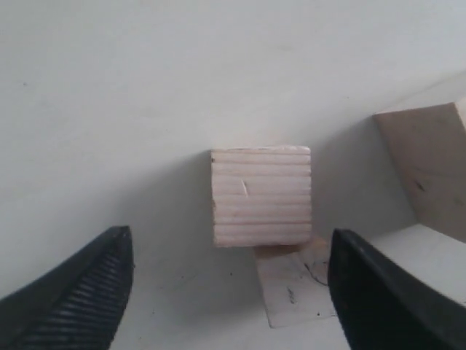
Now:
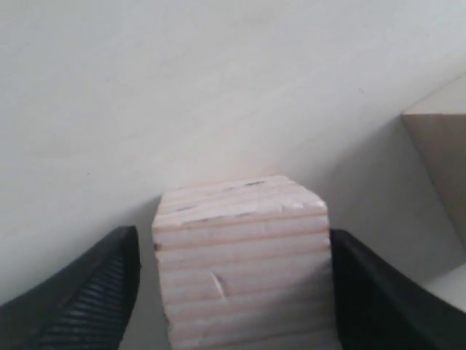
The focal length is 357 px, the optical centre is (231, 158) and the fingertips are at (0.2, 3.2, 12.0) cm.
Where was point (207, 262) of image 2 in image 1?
[240, 173]
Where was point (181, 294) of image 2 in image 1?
[223, 190]
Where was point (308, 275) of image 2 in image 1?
[297, 189]
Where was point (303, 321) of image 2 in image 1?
[292, 216]
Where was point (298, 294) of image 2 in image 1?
[290, 200]
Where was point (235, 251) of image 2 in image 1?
[256, 169]
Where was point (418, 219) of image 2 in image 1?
[380, 190]
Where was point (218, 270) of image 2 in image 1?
[245, 178]
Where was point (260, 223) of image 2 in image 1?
[271, 155]
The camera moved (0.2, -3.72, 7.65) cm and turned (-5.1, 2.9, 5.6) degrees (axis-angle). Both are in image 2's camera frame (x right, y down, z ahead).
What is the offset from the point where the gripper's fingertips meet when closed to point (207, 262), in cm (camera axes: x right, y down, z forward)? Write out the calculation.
In image 1: (240, 173)
Lens distortion: small
Corrected for the turn = (240, 173) rotated by (5.1, -2.9, -5.6) degrees = (222, 141)
Shift in y = 141 - 262 = -121 px
Pixels from centre = 141 - 158 = -17 px
Depth = (focal length * move down - pixels from centre * move ahead) / shift = (357 * (-3.72) - (-17) * 7.65) / (-121) = (-1328.04 - (-130.05)) / (-121) = -1197.99 / (-121) = 9.9 cm
Right of the camera = (x - centre x) * depth / focal length = (207 - 231) * 9.9 / 357 = -0.7 cm
Down from the camera = (y - centre y) * depth / focal length = (262 - 158) * 9.9 / 357 = 2.9 cm
Offset = (right, down, depth) - fingertips = (-0.7, 2.9, 9.9) - (0.2, 3.2, 12.0) = (-0.9, -0.3, -2.1) cm
Between the fingers? maybe
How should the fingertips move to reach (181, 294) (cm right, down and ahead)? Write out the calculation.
In image 1: (223, 190)
Lens distortion: small
Corrected for the turn = (223, 190) rotated by (5.1, -2.9, -5.6) degrees = (207, 160)
Shift in y = 160 - 294 = -134 px
Pixels from centre = 160 - 158 = 2 px
Depth = (focal length * move down - pixels from centre * move ahead) / shift = (357 * (-3.72) - 2 * 7.65) / (-134) = (-1328.04 - 15.3) / (-134) = -1343.34 / (-134) = 10.0 cm
Right of the camera = (x - centre x) * depth / focal length = (181 - 231) * 10.0 / 357 = -1.4 cm
Down from the camera = (y - centre y) * depth / focal length = (294 - 158) * 10.0 / 357 = 3.8 cm
Offset = (right, down, depth) - fingertips = (-1.4, 3.8, 10.0) - (0.2, 3.2, 12.0) = (-1.6, 0.6, -2.0) cm
Between the fingers? yes
